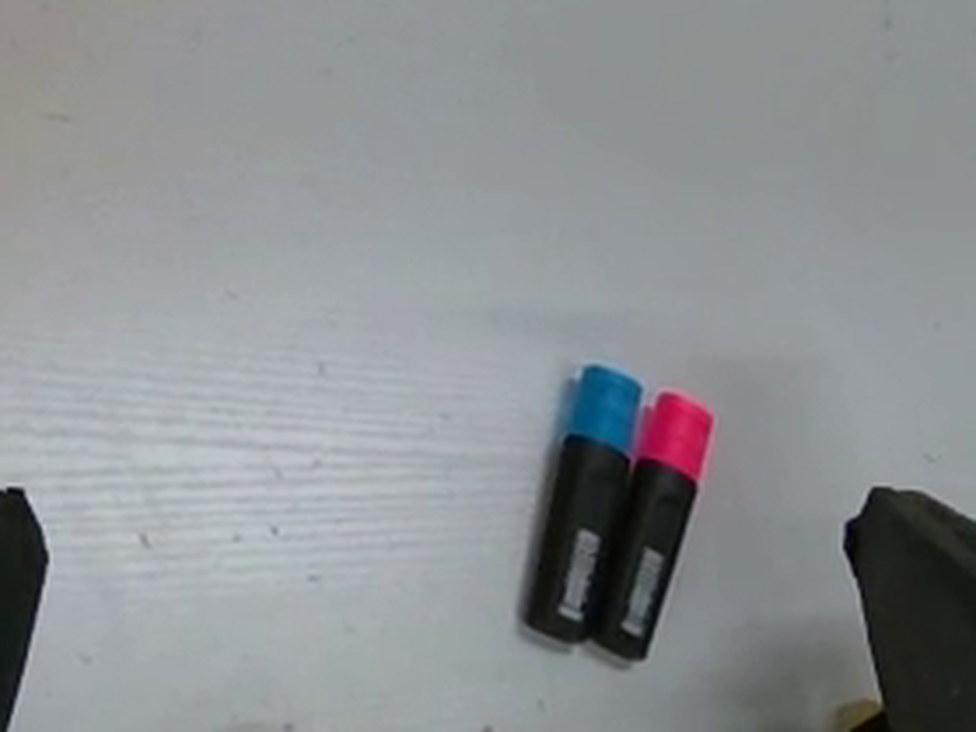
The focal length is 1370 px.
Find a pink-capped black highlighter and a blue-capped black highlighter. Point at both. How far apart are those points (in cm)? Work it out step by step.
Pink-capped black highlighter: pixel (666, 485), depth ≈ 51.5 cm
Blue-capped black highlighter: pixel (603, 415), depth ≈ 51.5 cm
Difference in the image plane ≈ 3.5 cm
Depth difference = 51.5 - 51.5 = 0.0 cm
Total distance = √(difference in the image plane² + depth difference²) = √(3.5² + 0.0²) = 3.5 cm
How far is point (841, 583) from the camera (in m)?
0.565
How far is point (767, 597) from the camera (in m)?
0.542
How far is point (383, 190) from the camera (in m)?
0.518
